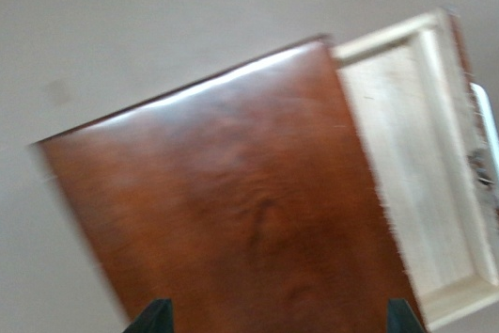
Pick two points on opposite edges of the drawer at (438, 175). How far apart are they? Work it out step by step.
Real span ≈ 32.4 cm
Opposite edges: (391, 26), (480, 308)
Span in pixels = √((480 - 391)² + (308 - 26)²) = 296 px
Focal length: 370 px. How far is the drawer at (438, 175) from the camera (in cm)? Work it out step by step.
Distance = focal length × real span / span in pixels = 370 × 32.4 / 296 = 40.5 cm
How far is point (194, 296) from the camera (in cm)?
32.7
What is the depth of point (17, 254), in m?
0.506
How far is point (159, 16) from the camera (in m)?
0.473
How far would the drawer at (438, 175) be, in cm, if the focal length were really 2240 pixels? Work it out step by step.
Distance = focal length × real span / span in pixels = 2240 × 32.4 / 296 = 245.2 cm
